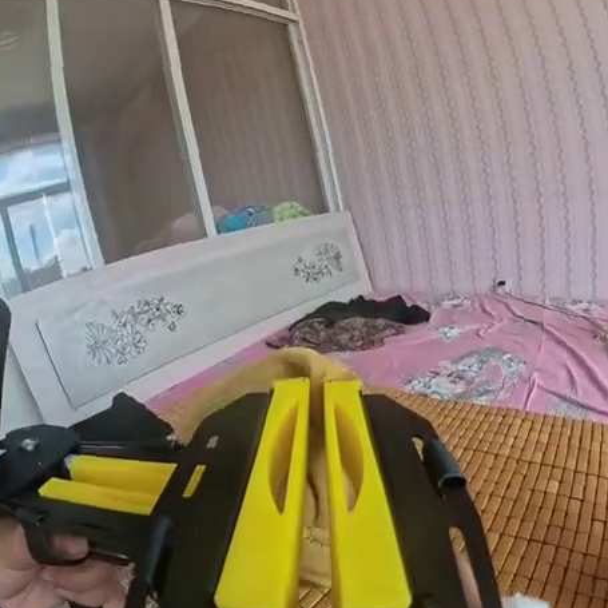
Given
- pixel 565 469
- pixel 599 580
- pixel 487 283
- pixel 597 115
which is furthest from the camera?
pixel 487 283

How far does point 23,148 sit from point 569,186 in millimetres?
2490

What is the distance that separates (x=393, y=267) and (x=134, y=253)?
154.8 centimetres

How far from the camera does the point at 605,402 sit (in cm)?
78.5

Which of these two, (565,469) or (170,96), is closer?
(565,469)

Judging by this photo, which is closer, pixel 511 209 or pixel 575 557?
pixel 575 557

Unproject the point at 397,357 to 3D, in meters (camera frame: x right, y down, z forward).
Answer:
(0.357, 0.197, 1.388)

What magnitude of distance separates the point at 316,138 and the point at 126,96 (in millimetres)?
1245

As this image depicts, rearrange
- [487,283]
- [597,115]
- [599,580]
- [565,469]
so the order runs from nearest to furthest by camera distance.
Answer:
[599,580]
[565,469]
[597,115]
[487,283]

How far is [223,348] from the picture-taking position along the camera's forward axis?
5.639 ft

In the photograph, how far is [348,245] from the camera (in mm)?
2428

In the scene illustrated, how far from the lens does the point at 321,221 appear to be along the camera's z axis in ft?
7.570

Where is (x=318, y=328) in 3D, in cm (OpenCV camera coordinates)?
(6.8, 11.1, 176.2)

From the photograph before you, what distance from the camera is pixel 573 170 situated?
1557 mm

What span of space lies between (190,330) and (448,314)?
122.3 cm

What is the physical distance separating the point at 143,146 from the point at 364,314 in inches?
52.81

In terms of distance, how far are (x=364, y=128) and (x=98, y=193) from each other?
1589 millimetres

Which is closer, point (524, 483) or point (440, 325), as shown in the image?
point (524, 483)

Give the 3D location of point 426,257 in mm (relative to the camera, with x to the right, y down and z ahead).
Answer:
(744, -301, 2232)

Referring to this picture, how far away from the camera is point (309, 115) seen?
2.403 metres

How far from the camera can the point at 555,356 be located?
1.106m

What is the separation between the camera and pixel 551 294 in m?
1.787

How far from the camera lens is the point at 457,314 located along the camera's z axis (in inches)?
68.40
